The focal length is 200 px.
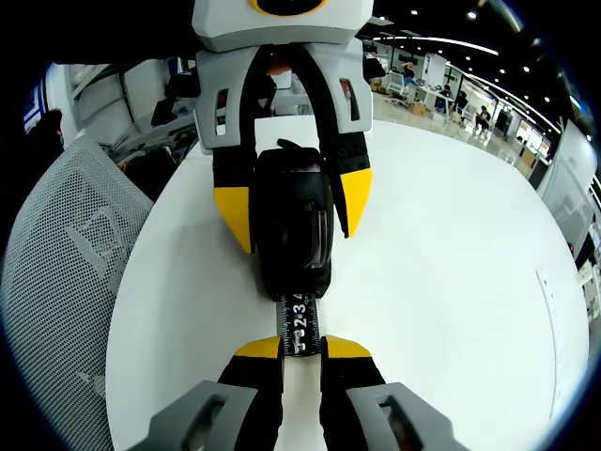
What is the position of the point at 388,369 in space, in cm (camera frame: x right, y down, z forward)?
(6.2, 9.5, 11.2)

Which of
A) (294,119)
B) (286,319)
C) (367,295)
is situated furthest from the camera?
(294,119)

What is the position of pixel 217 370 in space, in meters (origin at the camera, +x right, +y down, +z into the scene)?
(-0.062, 0.095, 0.111)

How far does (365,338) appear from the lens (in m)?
0.127

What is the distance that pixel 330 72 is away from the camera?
0.079m

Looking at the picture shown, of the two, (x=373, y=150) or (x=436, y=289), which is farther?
(x=373, y=150)

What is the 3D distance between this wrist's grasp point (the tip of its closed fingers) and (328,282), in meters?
0.036

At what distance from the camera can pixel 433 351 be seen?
4.54 inches

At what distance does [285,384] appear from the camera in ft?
0.354

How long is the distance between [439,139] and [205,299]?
56.0 cm

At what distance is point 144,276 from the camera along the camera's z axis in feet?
0.502

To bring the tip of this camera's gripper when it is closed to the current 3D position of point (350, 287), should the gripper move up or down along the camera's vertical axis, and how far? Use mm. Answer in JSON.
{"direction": "up", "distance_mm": 23}

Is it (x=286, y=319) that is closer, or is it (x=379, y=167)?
(x=286, y=319)

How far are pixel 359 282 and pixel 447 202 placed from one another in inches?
7.33

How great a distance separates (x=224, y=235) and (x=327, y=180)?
5.02 inches

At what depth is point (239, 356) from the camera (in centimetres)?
7.5

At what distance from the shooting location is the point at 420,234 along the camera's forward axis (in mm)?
184

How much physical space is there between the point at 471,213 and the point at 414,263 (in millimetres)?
158

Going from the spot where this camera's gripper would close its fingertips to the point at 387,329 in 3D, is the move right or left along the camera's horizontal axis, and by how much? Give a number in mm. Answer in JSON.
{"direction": "right", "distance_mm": 60}

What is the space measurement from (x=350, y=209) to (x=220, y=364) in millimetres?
141

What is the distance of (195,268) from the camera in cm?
16.2

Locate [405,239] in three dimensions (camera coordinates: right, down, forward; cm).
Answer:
(10.2, 0.0, 18.1)

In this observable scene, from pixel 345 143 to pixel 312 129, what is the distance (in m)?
0.323

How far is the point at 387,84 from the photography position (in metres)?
3.079

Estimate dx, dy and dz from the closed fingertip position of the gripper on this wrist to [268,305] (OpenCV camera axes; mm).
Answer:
(-31, -11, 19)

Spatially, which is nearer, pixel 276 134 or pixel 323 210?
pixel 323 210

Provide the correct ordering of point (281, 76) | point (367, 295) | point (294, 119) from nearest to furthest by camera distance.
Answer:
point (367, 295), point (294, 119), point (281, 76)
